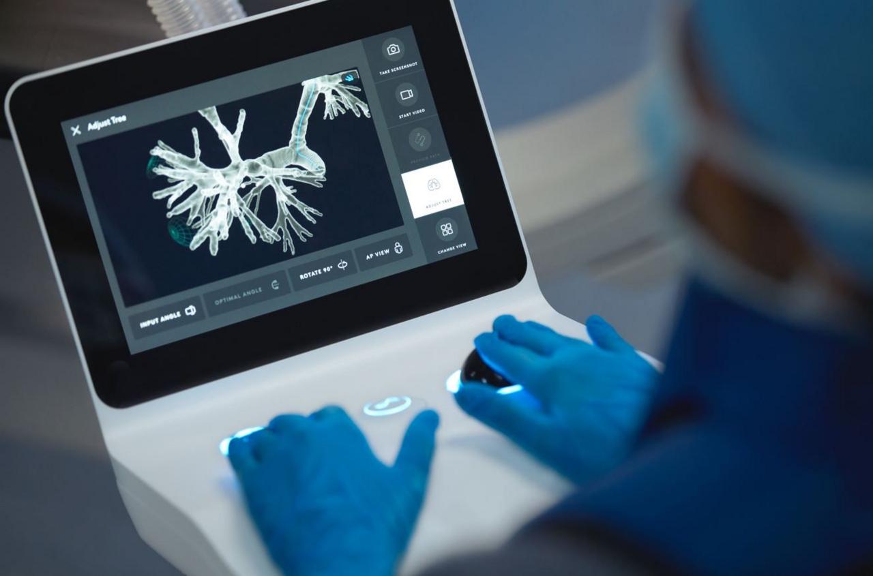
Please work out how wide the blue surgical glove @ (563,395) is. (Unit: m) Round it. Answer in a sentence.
The blue surgical glove @ (563,395) has a width of 0.10 m.

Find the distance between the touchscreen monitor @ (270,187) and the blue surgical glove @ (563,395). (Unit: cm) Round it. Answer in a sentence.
Measured point to point, the touchscreen monitor @ (270,187) and the blue surgical glove @ (563,395) are 26 cm apart.

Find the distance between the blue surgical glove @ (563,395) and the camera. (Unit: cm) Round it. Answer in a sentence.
The distance between the lens and the blue surgical glove @ (563,395) is 80 cm.

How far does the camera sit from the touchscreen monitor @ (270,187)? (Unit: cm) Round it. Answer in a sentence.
The estimated depth of the touchscreen monitor @ (270,187) from the camera is 86 cm.

